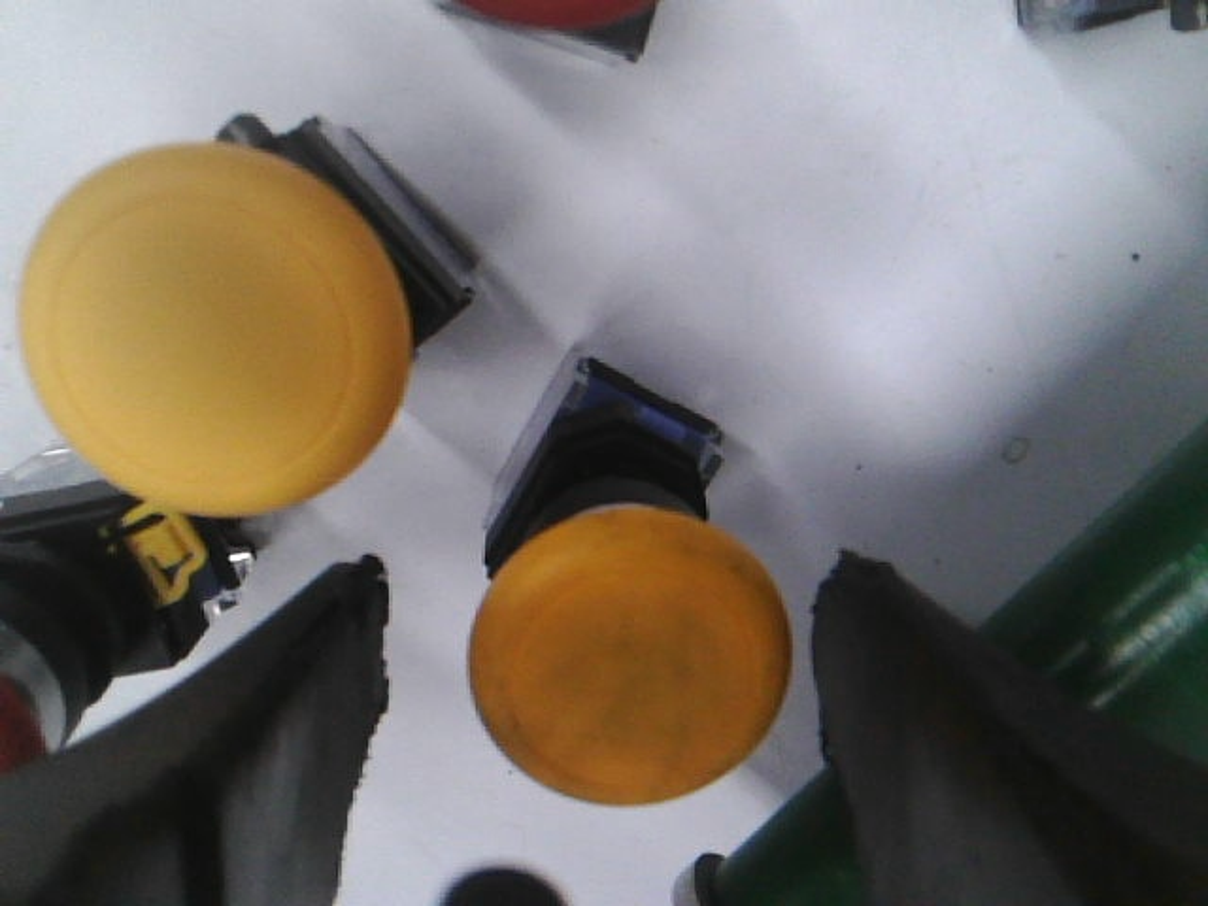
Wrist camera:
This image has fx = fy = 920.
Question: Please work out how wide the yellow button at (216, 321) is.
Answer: 3.7 centimeters.

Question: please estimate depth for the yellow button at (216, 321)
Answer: 9.2 centimeters.

